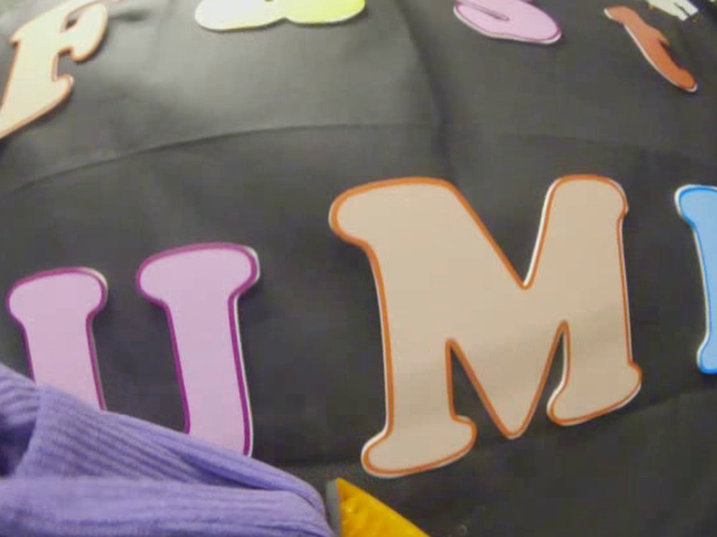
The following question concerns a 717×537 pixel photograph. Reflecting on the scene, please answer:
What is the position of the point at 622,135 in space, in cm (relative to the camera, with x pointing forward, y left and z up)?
(46.5, -36.7, 21.5)

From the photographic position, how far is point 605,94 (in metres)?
0.492

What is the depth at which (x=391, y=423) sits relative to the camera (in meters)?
0.341

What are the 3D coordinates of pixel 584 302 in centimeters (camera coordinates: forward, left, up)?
(38.8, -23.6, -3.3)

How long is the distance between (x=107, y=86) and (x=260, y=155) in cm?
25.5

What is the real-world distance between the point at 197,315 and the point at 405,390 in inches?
7.84

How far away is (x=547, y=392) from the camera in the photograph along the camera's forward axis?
365 millimetres

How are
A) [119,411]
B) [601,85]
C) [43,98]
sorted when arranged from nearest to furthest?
[119,411] < [43,98] < [601,85]

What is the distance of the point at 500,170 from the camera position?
413 mm

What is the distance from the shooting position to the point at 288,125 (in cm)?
40.2

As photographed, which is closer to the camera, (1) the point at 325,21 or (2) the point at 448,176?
(2) the point at 448,176

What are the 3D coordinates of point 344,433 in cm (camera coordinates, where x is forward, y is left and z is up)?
(33.8, 1.0, -16.3)

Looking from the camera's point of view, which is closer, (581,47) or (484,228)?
(484,228)

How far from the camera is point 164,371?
1.131 ft

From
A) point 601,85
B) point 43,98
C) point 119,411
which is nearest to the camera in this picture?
point 119,411

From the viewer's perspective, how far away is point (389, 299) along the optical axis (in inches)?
14.02

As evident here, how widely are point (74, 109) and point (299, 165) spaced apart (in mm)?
315

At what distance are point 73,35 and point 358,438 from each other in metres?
0.722

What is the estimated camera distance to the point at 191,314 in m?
0.348

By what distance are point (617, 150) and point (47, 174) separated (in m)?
0.703

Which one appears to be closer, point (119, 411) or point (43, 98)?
point (119, 411)

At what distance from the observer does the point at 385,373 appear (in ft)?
1.139

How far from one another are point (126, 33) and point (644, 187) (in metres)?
0.739
